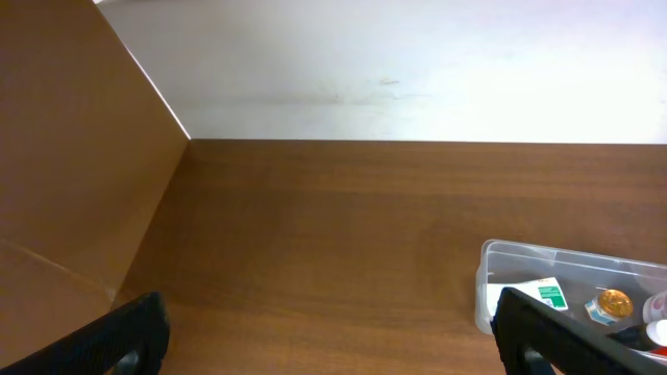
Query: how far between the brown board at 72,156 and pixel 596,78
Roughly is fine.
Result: Approx. 95 cm.
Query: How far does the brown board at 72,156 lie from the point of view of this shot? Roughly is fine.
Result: Approx. 58 cm.
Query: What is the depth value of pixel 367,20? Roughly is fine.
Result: Approx. 58 cm.
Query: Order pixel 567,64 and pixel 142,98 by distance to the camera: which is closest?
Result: Pixel 567,64.
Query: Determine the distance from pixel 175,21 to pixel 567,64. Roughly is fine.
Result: Approx. 72 cm.
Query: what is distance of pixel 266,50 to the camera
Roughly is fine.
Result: Approx. 66 cm.
